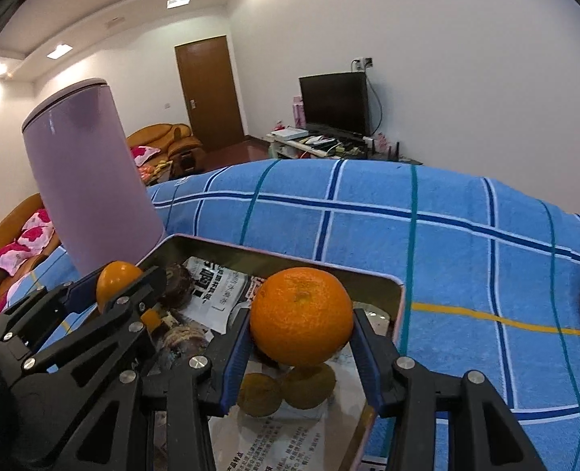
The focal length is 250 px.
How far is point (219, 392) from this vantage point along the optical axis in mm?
62

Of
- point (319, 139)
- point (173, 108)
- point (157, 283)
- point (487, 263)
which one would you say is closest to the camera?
point (157, 283)

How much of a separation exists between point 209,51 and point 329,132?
3.14 m

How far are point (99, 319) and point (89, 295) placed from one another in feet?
0.19

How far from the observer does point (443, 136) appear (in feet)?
3.57

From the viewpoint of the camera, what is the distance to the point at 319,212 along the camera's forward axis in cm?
22.9

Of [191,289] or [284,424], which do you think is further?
[191,289]

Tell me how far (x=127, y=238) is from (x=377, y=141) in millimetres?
1485

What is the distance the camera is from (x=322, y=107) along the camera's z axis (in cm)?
175.4

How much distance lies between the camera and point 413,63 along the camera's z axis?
1026 millimetres

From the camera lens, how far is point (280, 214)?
0.788 feet

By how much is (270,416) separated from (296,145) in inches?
75.18

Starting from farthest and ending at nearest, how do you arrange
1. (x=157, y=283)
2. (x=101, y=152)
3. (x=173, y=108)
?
(x=173, y=108) → (x=101, y=152) → (x=157, y=283)

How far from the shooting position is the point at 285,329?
9.1 cm

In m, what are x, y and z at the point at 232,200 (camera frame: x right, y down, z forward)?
(-0.064, -0.039, 0.268)

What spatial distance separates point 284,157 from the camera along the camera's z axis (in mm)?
2260

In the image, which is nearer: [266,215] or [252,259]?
[252,259]

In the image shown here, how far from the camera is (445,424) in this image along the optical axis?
0.09 meters

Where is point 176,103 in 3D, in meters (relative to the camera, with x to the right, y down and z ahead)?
(-1.869, -2.187, 3.356)

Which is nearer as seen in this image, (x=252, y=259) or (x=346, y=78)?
(x=252, y=259)

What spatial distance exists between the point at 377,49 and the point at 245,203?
1.60 meters

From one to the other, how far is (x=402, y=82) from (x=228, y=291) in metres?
1.54

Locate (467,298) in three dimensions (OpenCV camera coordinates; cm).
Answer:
(14.0, 4.7, 15.4)
